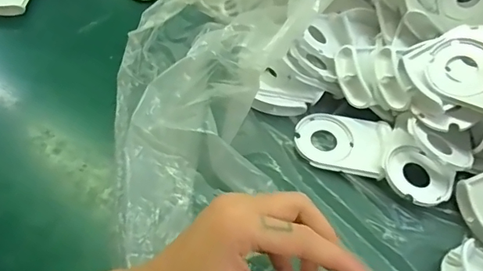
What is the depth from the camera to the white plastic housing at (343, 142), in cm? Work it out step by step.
Opposite edges: (294, 135), (387, 151)
True size across the view ≈ 8.5 cm
Apparent size = sqrt((387 - 294)^2 + (151 - 135)^2) = 94 px
Focal length ≈ 450 px
Distance from the camera = focal length * true size / apparent size = 450 * 8.5 / 94 = 40.7 cm
